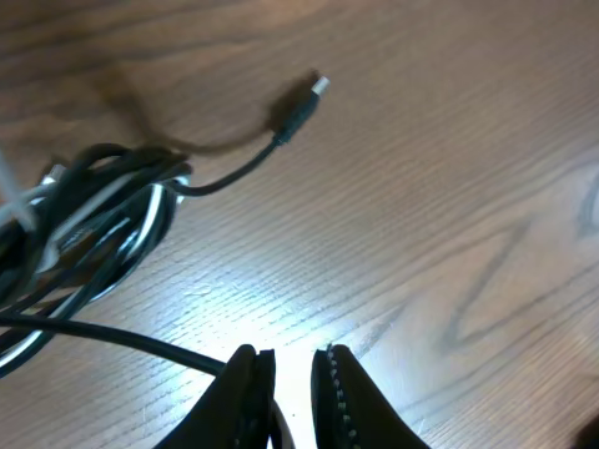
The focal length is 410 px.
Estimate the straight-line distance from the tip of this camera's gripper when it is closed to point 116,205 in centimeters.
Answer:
13.3

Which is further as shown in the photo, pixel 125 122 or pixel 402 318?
pixel 402 318

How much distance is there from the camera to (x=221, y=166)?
0.716ft

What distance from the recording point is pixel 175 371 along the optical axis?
0.734ft

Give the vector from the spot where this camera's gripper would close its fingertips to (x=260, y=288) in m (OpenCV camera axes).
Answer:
(-0.020, 0.003, 0.138)

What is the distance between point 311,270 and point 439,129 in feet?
0.40

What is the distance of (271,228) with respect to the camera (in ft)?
0.76

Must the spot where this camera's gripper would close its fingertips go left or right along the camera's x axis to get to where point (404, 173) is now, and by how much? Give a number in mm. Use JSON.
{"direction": "right", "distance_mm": 68}

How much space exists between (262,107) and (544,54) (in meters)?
0.20

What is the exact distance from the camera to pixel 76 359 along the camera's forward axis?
207 millimetres

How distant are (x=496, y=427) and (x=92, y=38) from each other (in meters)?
0.36

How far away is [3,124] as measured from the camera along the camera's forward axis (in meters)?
0.18

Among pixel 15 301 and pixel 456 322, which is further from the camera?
pixel 456 322

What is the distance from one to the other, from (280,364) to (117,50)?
0.630ft

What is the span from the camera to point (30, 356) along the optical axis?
0.20m

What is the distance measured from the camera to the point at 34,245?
0.588 ft

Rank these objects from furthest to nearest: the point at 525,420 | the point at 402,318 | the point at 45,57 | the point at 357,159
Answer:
the point at 525,420 > the point at 402,318 > the point at 357,159 > the point at 45,57

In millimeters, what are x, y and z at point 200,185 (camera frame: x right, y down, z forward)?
(-53, -21, 216)

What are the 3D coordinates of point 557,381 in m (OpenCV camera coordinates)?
(0.203, 0.124, 0.320)

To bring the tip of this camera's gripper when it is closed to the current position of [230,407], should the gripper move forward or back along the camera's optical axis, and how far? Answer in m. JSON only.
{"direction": "back", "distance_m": 0.029}

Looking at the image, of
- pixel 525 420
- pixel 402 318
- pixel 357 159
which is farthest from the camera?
pixel 525 420

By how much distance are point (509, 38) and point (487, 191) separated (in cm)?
10.1

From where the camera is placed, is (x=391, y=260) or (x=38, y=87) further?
(x=391, y=260)

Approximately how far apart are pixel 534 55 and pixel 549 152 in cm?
6.8

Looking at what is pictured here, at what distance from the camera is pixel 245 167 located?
0.730ft

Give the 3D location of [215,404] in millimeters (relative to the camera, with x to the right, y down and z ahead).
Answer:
(-14, 29, 66)

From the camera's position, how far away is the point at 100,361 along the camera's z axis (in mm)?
211
